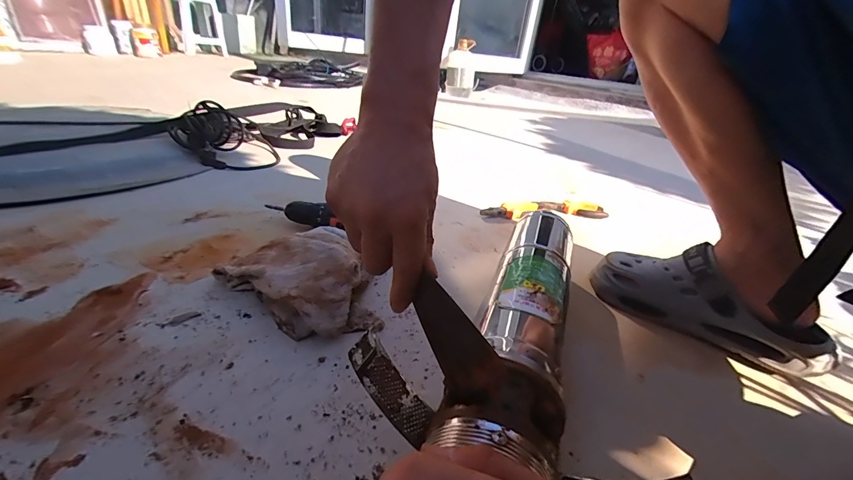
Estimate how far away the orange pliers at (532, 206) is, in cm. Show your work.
Edges: (479, 212), (604, 208)
Real size across the view ~ 26.8 cm
Apparent size = sqrt((604 - 479)**2 + (212 - 208)**2) = 125 px
Focal length ~ 370 px
Depth = focal length * real size / apparent size = 370 * 26.8 / 125 = 79.3 cm
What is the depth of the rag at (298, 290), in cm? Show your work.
Edges: (228, 287), (358, 253)
Real size across the view ~ 17.0 cm
Apparent size = sqrt((358 - 228)**2 + (287 - 253)**2) = 134 px
Depth = focal length * real size / apparent size = 370 * 17.0 / 134 = 46.9 cm
